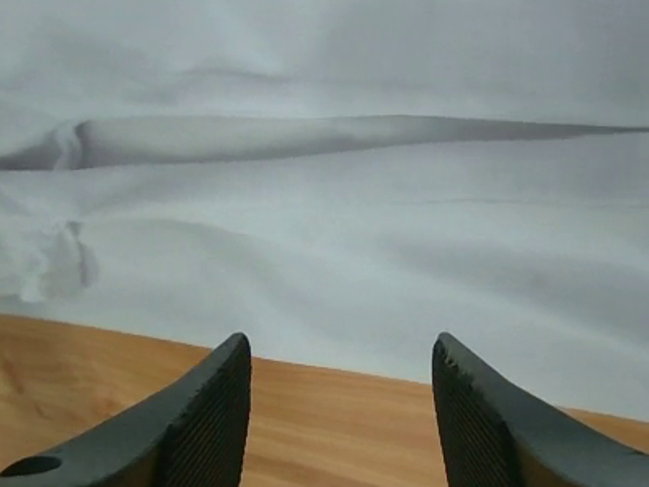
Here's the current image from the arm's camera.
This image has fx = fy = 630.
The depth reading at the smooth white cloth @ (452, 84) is 0.218m.
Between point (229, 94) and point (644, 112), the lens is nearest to point (644, 112).
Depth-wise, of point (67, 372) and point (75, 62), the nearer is point (75, 62).
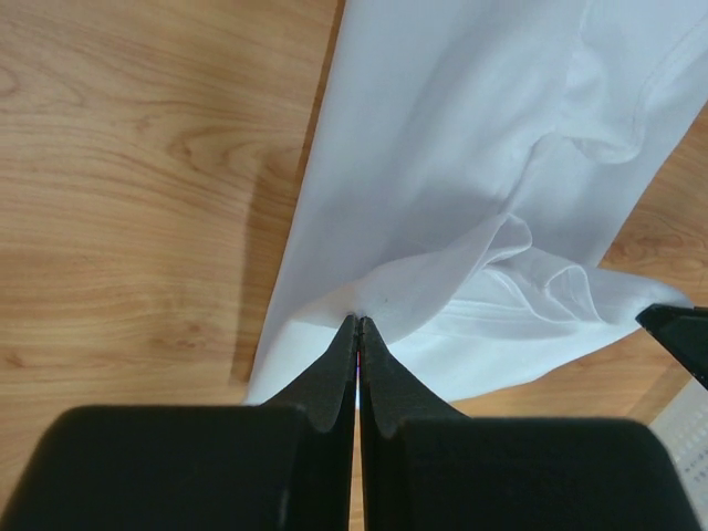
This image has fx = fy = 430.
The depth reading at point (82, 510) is 0.028m.
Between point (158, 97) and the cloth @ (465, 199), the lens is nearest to point (158, 97).
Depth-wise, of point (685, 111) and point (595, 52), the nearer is point (595, 52).
